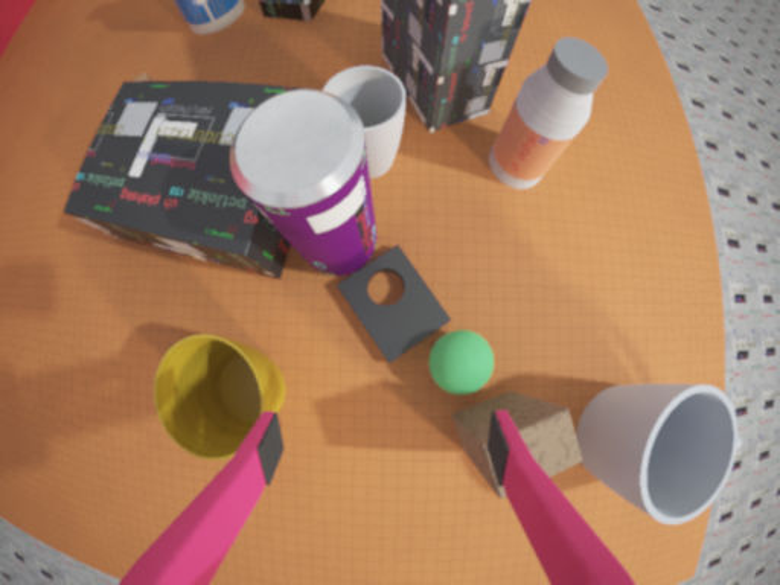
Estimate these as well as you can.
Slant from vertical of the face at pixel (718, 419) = 1 degree
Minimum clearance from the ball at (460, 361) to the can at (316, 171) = 7 centimeters
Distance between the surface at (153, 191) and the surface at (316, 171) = 14 centimeters
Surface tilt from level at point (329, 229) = 90 degrees
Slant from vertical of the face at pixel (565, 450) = 90 degrees
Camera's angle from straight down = 9 degrees
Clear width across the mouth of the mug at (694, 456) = 7 centimeters
